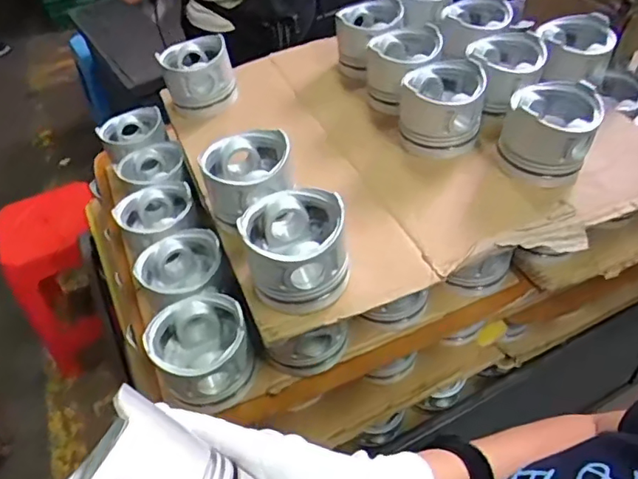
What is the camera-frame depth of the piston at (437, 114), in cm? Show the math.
Opposite edges: (442, 60), (442, 157)
Physical size parallel to the image plane ≈ 12.5 cm
Size in the image = 157 - 60 = 97 px
Focal length ≈ 550 px
Depth = focal length · physical size / size in the image = 550 · 12.5 / 97 = 70.9 cm
